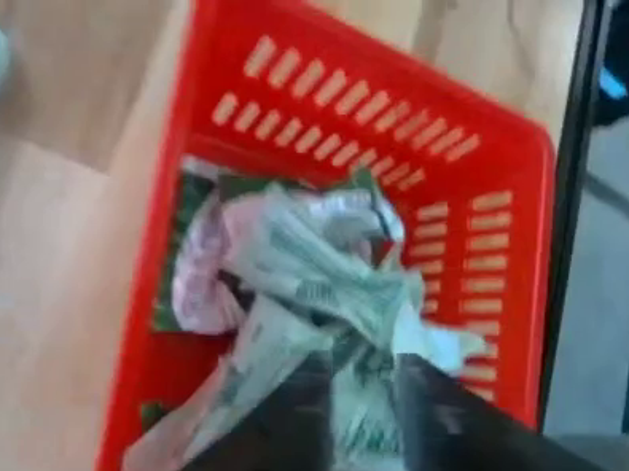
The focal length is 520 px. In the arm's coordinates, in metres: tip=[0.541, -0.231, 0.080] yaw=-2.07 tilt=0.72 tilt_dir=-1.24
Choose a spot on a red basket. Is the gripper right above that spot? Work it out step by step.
Red basket: pixel (304, 102)
Going straight down, the gripper lands at: (251, 379)
Gap right in the image ~ -0.002 m
Gap up in the image ~ 0.076 m
Image right, in the arm's axes = (cos(yaw), sin(yaw)) = (cos(-2.07), sin(-2.07)) = (-0.479, -0.878)
Image up, in the arm's axes = (-sin(yaw), cos(yaw)) = (0.878, -0.479)
Move = gap right * image right + gap up * image up = -0.002 * (-0.479, -0.878) + 0.076 * (0.878, -0.479) = (0.068, -0.035) m
Goal = tip + move = (0.541, -0.231) + (0.068, -0.035) = (0.609, -0.266) m
Distance to move = sqrt(0.068**2 + (-0.035)**2) = 0.076 m
Lined up (within 0.02 m)? 0.076 >= 0.02, so no
